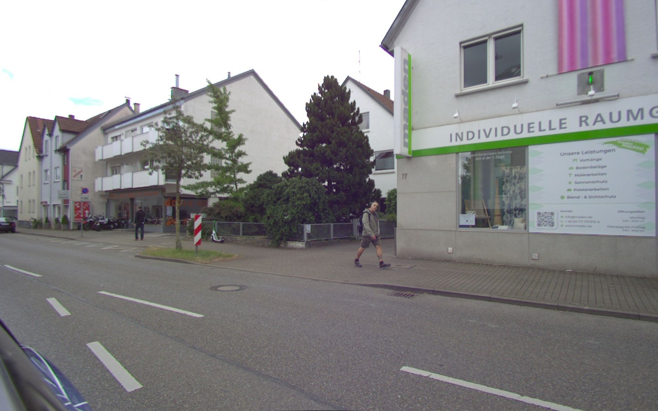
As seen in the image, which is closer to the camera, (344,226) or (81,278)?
(81,278)

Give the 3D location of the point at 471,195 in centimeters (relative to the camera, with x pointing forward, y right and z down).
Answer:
(1068, 459, -27)

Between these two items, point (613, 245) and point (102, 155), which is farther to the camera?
point (102, 155)

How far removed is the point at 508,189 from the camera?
9.96 m

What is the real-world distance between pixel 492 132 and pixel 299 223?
25.2ft

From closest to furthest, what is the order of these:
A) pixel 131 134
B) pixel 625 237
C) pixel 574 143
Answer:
pixel 625 237 < pixel 574 143 < pixel 131 134

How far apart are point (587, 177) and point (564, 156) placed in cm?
69

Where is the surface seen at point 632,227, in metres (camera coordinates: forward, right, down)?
(7.46, 6.74, 0.49)

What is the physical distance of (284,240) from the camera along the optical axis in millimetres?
13815

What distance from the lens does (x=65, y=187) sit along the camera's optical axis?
32.2 m

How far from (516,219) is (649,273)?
112 inches

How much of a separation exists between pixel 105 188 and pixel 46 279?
1008 inches

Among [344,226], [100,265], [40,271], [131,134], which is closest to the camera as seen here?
[40,271]

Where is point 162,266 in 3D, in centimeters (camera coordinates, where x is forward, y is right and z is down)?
(1040, -492, 183)

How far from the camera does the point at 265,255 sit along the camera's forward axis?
38.9 ft

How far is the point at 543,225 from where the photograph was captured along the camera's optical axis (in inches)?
334

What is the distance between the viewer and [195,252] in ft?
40.1

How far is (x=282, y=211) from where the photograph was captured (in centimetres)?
1386

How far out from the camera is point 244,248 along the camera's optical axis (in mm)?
14041

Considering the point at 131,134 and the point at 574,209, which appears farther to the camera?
the point at 131,134

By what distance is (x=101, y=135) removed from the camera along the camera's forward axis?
32536 millimetres

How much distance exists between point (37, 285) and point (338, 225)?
1060 centimetres

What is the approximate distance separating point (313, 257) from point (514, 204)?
621 centimetres
